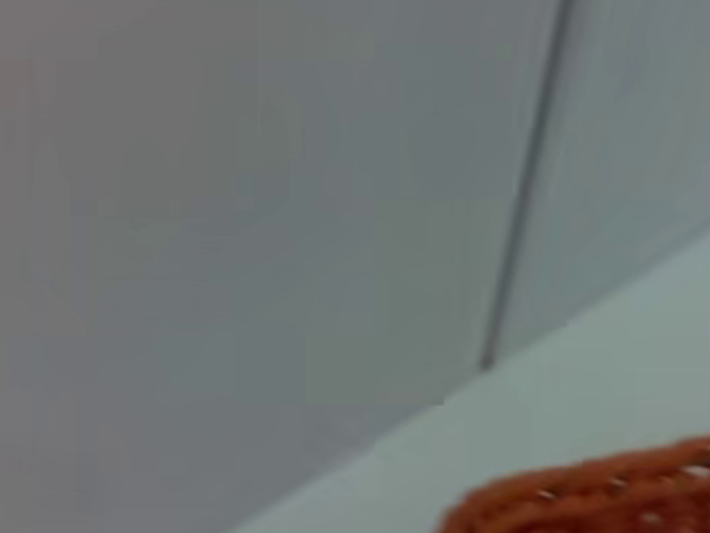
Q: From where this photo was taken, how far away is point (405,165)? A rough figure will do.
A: about 38 cm
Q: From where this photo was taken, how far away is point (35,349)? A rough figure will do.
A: about 31 cm
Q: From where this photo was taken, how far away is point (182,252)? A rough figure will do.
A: about 33 cm
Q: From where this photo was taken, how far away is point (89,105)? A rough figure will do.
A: about 27 cm
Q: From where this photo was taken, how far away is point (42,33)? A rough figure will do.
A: about 25 cm
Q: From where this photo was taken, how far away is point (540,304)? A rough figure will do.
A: about 49 cm
